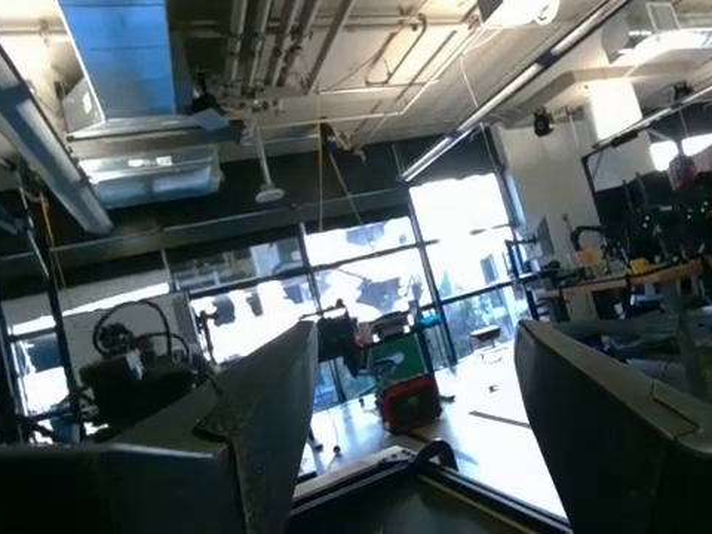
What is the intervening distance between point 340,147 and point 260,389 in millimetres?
5642

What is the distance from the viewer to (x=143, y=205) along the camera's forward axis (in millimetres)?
5039

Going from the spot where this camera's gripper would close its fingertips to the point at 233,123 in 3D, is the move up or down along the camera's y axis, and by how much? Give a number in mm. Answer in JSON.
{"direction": "up", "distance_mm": 1216}

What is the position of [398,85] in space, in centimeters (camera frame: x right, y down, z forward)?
(40.3, -171.6, 453.0)

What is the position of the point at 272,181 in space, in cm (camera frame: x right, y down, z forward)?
(-89.8, -92.3, 527.2)

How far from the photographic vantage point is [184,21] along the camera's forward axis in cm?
319.0

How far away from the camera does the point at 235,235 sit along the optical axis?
5245mm

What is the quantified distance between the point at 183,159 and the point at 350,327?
210.3 centimetres

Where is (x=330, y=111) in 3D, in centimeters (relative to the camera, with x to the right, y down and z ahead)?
(-24.7, -150.8, 470.5)

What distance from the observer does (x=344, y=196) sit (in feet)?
18.214

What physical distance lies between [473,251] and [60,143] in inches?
162.63

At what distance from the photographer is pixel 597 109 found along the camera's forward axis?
5340 mm

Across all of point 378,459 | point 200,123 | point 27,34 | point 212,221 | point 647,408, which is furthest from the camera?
point 212,221

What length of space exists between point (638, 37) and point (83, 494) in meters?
5.009

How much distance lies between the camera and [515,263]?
17.274ft

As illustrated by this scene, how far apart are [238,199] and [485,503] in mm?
4985

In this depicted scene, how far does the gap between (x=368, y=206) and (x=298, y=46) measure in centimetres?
227.3

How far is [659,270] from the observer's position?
3.031 m

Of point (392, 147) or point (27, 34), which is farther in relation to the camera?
point (392, 147)

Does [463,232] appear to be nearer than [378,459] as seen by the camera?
No

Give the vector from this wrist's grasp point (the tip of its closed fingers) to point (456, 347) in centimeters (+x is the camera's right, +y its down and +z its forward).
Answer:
(110.2, 88.0, 521.3)

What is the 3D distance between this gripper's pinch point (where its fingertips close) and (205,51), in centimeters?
392.4

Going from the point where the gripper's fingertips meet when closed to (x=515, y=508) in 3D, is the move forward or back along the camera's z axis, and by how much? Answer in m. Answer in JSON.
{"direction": "forward", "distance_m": 0.445}

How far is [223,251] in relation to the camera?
5206 millimetres

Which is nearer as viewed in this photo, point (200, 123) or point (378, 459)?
point (378, 459)

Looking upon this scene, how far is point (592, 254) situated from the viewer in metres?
3.680

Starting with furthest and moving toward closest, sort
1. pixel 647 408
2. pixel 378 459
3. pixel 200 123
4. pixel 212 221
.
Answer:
pixel 212 221 → pixel 200 123 → pixel 378 459 → pixel 647 408
